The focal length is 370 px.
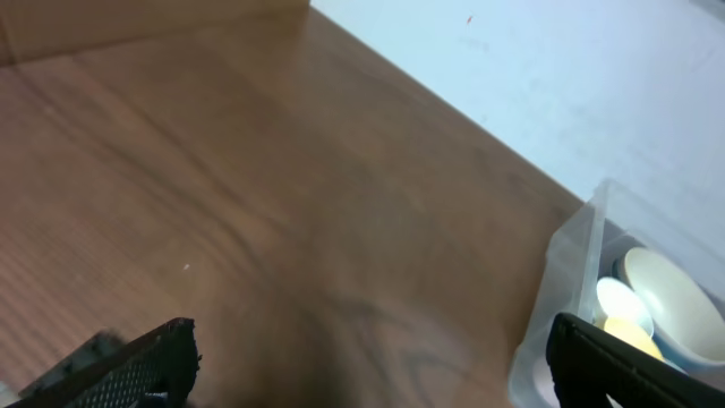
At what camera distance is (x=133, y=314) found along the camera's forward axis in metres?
0.33

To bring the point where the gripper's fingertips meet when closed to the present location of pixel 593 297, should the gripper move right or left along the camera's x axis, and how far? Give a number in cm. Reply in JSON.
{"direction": "right", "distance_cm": 23.6}

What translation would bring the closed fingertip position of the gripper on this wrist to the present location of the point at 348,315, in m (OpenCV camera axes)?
(-0.018, 0.090, 0.316)

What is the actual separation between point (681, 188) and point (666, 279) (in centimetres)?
22.8

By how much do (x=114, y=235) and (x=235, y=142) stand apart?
7.82 inches

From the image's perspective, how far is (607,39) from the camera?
62.0 cm

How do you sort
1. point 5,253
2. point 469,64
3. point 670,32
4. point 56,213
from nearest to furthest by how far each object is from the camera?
point 5,253, point 56,213, point 670,32, point 469,64

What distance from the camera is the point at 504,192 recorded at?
27.01 inches

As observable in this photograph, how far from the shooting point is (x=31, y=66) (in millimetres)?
463

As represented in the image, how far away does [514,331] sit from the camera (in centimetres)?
48.7

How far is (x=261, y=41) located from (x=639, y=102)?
700 mm

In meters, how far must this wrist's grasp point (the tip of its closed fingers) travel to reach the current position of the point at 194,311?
0.31

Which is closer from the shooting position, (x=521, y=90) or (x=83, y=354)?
(x=83, y=354)

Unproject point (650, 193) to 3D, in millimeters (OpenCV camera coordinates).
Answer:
(556, -23, 708)

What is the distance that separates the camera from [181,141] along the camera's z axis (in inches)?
18.80

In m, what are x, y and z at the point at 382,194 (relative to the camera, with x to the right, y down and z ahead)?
(0.026, -0.016, 0.559)

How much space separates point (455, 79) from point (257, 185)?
0.52 m

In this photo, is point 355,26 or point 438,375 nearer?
point 438,375

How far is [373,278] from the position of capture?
1.497 feet

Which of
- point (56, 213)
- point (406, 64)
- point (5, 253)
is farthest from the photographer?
point (406, 64)

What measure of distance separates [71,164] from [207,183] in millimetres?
140

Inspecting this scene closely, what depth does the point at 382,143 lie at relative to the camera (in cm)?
64.0

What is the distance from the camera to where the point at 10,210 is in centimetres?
34.8

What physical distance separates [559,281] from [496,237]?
124 millimetres

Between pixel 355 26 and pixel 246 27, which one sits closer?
pixel 246 27

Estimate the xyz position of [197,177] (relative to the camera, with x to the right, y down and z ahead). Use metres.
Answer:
(-0.206, -0.034, 0.452)

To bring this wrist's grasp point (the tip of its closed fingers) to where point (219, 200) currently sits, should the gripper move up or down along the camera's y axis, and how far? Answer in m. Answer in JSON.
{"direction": "up", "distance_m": 0.039}
